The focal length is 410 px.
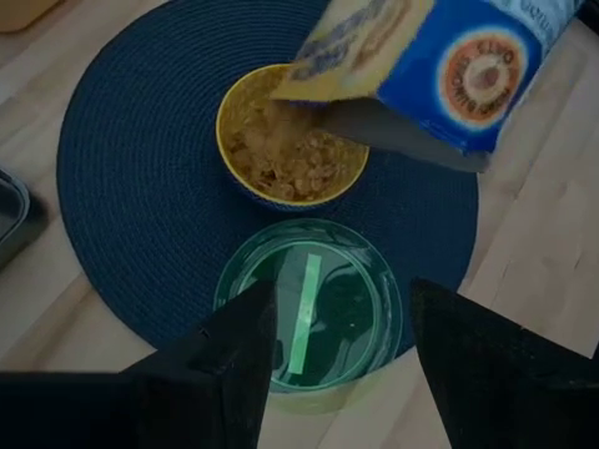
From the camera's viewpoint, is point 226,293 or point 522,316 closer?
point 226,293

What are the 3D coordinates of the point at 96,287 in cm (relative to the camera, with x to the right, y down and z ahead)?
(-15.5, 4.8, 31.1)

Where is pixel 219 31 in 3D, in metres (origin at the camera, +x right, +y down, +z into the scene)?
(-0.075, -0.181, 0.381)

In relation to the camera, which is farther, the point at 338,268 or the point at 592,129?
the point at 592,129

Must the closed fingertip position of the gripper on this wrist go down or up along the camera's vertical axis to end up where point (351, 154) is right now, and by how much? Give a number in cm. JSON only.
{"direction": "up", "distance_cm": 7.8}

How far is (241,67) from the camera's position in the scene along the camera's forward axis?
0.377 meters

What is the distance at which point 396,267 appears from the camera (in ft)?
1.200

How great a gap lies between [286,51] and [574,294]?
38.3cm

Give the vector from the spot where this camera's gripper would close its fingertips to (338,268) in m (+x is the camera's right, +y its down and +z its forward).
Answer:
(0.021, 0.019, 0.244)

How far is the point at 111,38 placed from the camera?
360 mm

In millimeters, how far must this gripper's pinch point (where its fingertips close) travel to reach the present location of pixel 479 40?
86

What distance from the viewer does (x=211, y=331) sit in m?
0.072

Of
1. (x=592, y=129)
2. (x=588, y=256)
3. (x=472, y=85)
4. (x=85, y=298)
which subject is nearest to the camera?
(x=472, y=85)

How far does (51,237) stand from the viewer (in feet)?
1.029

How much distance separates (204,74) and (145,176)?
109 mm

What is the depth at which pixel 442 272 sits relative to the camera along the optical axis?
375mm

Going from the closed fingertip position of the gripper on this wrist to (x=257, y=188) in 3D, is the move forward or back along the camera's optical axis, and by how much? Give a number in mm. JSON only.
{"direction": "forward", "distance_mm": 208}

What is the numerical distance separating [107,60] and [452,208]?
13.48 inches

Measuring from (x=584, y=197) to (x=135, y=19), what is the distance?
496mm

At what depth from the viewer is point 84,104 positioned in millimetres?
340

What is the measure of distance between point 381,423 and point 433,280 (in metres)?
0.134

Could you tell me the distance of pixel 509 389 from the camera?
0.061 metres

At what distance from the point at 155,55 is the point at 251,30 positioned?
0.305ft

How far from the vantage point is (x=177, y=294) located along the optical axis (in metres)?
0.321

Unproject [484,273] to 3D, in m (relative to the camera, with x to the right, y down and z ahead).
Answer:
(0.181, 0.048, 0.388)

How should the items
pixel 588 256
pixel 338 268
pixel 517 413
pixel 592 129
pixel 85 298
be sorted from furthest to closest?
pixel 592 129, pixel 588 256, pixel 338 268, pixel 85 298, pixel 517 413
